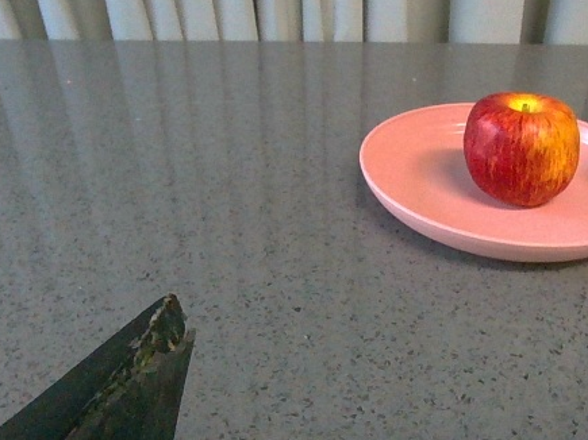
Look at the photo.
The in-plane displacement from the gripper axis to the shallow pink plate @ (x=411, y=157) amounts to 3.5cm right and 10.9cm down.
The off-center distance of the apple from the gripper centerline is 8.9cm right.
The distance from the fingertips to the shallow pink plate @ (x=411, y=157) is 30.0cm.
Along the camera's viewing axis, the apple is 31.0cm out.
